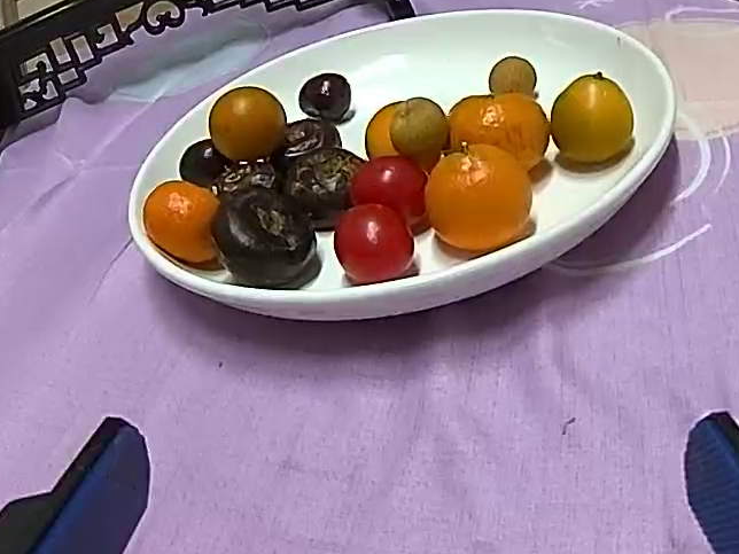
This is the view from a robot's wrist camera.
- breadth of the small tan-yellow round fruit located at 593,119: 4 cm
- the small tan-yellow round fruit located at 593,119 depth from viewpoint: 28 cm
- camera depth of the white plate: 41 cm
- the dark cherry located at 326,99 depth from viewpoint: 39 cm
